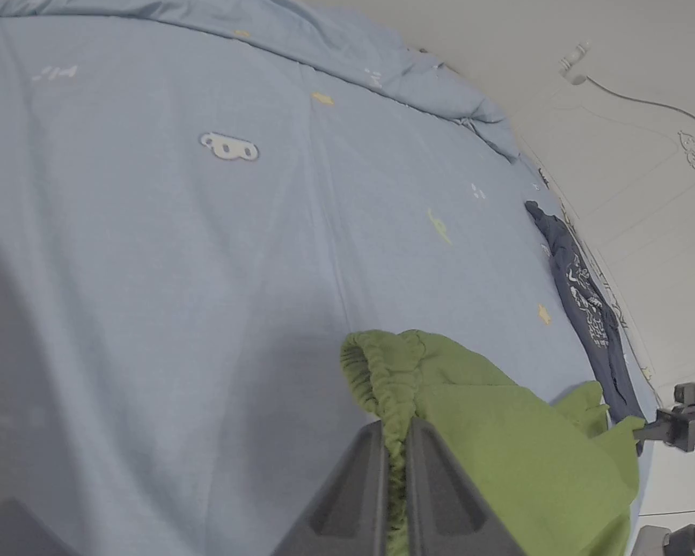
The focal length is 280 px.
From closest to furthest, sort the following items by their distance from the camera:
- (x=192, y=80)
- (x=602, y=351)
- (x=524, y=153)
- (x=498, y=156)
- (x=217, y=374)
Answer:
(x=217, y=374), (x=192, y=80), (x=602, y=351), (x=498, y=156), (x=524, y=153)

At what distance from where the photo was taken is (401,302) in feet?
0.757

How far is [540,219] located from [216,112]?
0.661 m

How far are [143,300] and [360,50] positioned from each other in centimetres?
54.6

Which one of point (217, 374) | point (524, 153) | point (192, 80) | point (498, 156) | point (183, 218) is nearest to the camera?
point (217, 374)

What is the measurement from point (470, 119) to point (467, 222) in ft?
1.744

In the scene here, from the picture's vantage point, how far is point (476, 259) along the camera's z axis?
13.01 inches

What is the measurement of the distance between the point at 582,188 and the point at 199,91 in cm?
117.2

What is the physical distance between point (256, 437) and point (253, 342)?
0.053 metres

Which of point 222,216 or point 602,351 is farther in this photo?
point 602,351

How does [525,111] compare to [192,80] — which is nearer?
[192,80]

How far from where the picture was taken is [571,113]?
31.29 inches

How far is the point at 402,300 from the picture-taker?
23.1cm

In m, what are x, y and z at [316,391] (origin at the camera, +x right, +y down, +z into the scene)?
(-0.020, 0.067, 0.161)

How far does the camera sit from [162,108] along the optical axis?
21.2 centimetres

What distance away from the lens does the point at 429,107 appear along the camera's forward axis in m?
0.545

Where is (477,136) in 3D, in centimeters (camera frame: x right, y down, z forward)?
(35.8, -41.3, 68.8)

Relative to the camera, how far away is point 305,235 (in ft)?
0.716

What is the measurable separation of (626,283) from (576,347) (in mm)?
616

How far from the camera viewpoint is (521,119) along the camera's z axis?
1007mm

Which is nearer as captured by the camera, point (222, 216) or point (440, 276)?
point (222, 216)

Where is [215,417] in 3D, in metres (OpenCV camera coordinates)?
(-0.070, 0.071, 0.130)

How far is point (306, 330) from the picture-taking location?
0.179 meters
